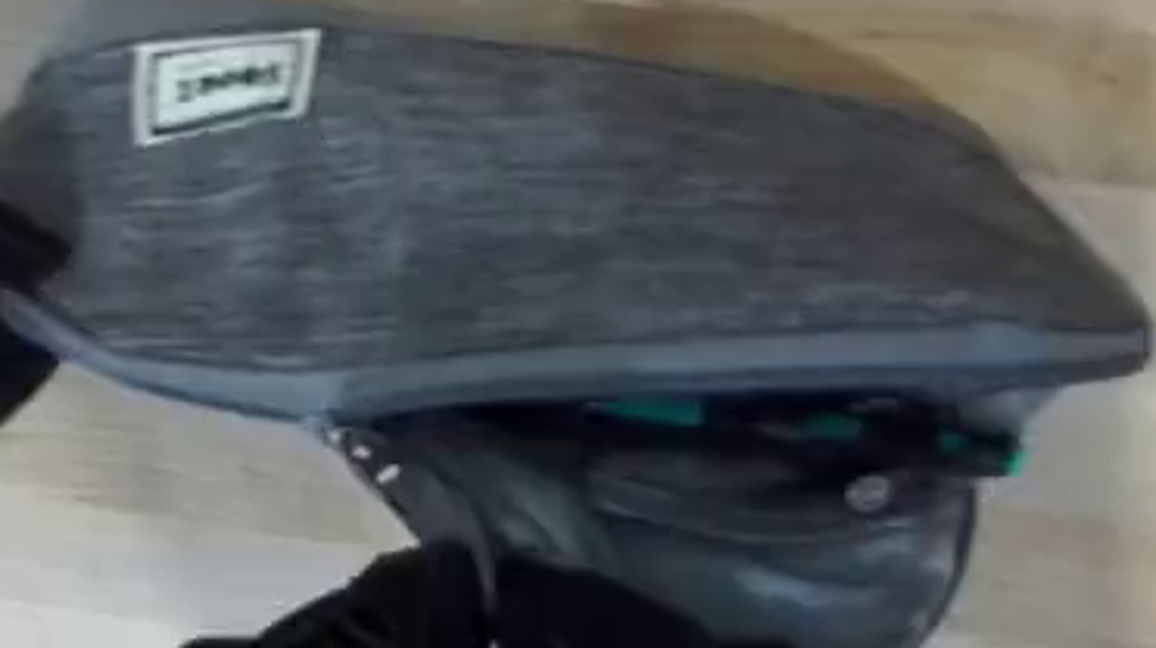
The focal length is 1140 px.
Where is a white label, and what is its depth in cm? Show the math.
Pixel: (216, 82)
Endpoints: (134, 95), (314, 80)
Size in the image = √((314 − 134)² + (95 − 80)²) = 181 px
True size ≈ 3.7 cm
Distance = focal length × true size / size in the image = 1140 × 3.7 / 181 = 23.3 cm
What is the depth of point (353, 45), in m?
0.227
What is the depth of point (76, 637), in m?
0.386
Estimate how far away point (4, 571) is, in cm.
37.2
